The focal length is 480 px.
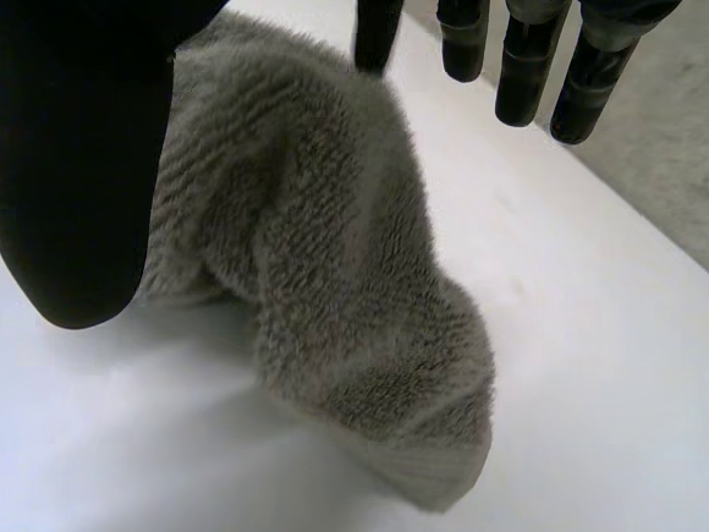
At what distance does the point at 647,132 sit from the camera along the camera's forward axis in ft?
1.89

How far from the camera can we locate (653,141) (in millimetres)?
573

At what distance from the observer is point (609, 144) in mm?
611

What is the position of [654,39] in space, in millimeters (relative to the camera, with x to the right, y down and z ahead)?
(351, -265, 550)

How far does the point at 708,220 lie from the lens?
550 mm

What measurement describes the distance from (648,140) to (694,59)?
0.10 metres

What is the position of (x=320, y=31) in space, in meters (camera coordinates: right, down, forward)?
(-0.039, -0.276, 0.563)

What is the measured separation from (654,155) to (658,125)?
36 millimetres

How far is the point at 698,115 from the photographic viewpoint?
0.54 meters

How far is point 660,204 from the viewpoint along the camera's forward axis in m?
0.58

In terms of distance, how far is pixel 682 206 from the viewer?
566mm

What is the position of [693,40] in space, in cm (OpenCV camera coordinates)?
(37.9, -25.1, 52.4)

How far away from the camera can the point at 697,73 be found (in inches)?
20.81

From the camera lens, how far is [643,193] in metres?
0.59
